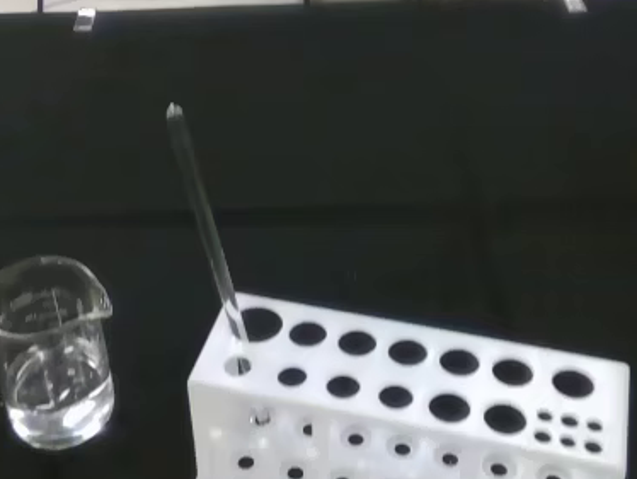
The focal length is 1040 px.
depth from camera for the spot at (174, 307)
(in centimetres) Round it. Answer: 73 centimetres
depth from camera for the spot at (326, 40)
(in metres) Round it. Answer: 1.01 metres
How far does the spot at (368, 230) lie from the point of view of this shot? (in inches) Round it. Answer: 31 inches
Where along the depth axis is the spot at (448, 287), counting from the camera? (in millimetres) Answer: 743 millimetres
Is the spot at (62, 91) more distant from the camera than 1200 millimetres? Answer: no
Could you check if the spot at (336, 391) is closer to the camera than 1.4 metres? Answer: yes
